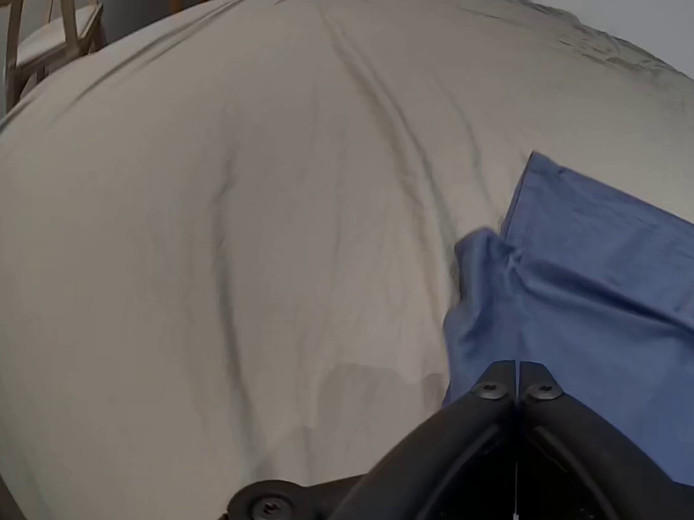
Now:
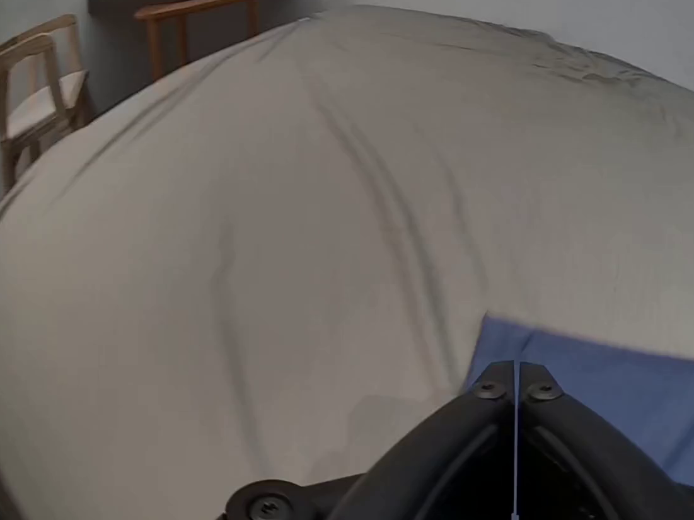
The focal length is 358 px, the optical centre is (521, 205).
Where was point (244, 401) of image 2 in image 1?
[226, 335]
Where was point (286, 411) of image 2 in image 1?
[271, 350]
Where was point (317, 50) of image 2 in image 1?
[341, 0]
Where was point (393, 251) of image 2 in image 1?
[406, 195]
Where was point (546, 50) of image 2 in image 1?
[571, 30]
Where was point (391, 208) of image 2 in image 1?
[407, 152]
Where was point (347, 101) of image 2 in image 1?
[369, 48]
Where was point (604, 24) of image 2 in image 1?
[631, 12]
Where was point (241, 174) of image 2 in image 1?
[252, 105]
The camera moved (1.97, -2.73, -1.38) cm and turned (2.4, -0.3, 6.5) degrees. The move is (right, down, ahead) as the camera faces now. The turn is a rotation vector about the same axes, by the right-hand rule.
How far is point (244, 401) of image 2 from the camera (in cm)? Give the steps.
Match in image 1: (226, 335)
Lens distortion: too large to triangulate
Depth by eye ≈ 17.2 cm
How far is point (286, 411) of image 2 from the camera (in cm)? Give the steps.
Match in image 1: (271, 350)
Lens distortion: too large to triangulate
Depth by eye ≈ 17.9 cm
